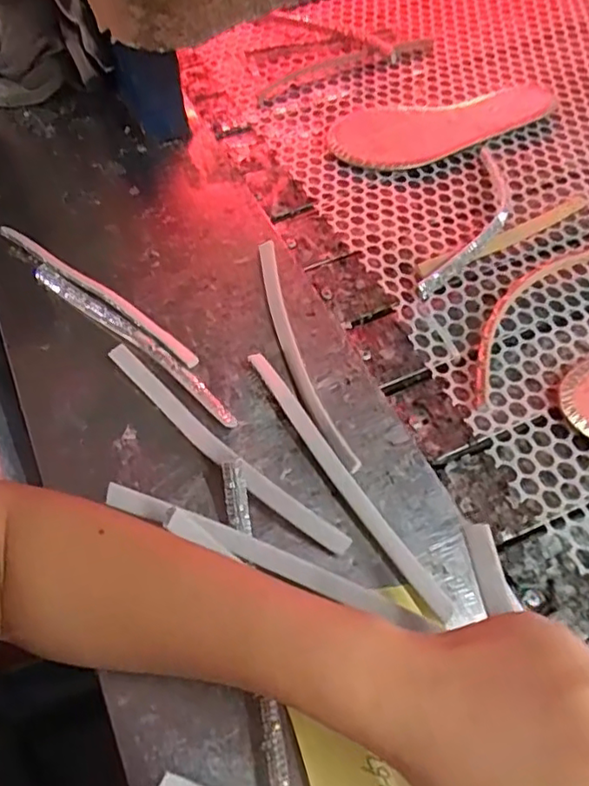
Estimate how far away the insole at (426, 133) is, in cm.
60.9
